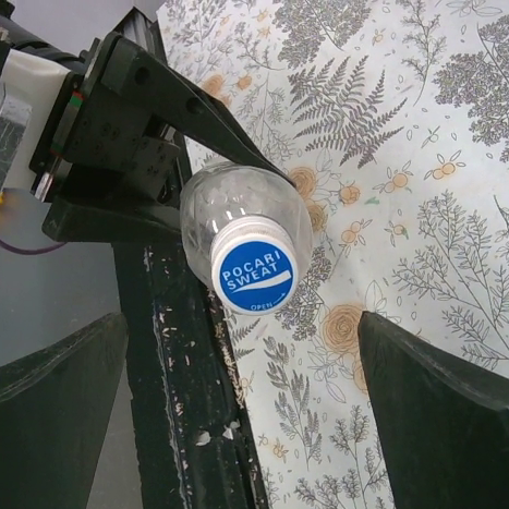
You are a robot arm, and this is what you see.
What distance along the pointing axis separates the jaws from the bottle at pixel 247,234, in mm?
15
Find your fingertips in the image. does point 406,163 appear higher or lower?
higher
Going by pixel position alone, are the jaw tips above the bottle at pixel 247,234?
no
